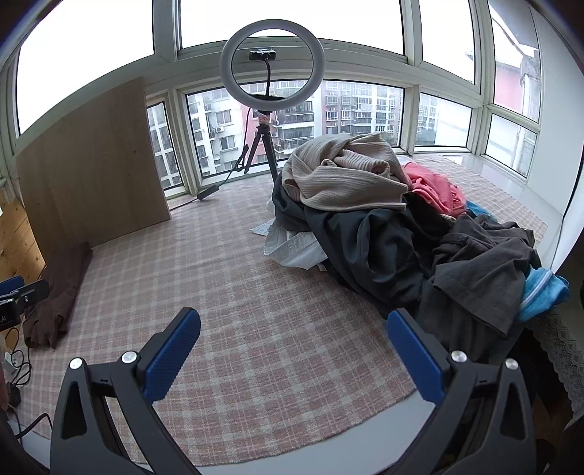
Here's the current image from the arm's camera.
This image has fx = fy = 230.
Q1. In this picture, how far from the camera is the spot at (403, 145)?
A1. approximately 85.6 centimeters

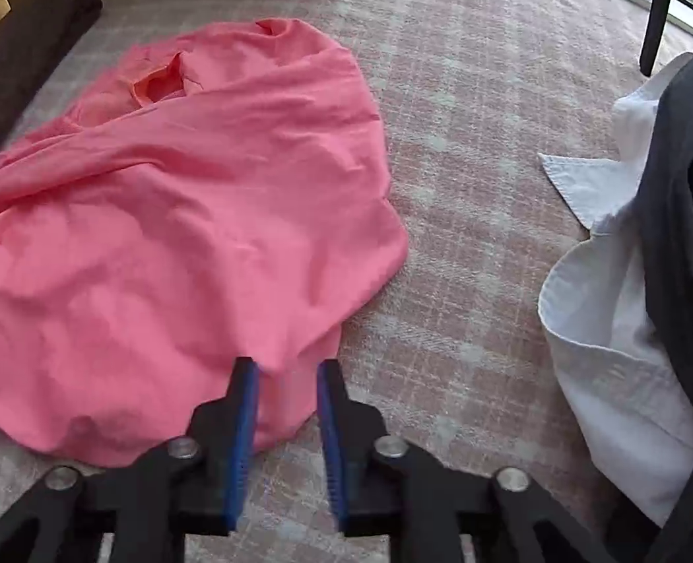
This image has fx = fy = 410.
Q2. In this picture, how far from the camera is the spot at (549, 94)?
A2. approximately 23.3 centimeters

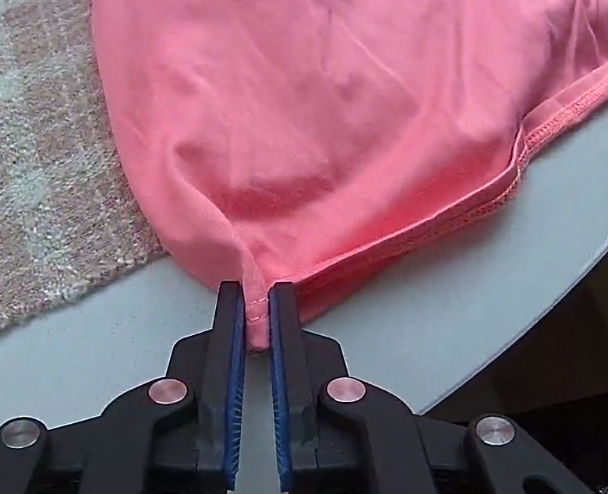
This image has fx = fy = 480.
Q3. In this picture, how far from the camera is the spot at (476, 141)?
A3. approximately 16.0 centimeters

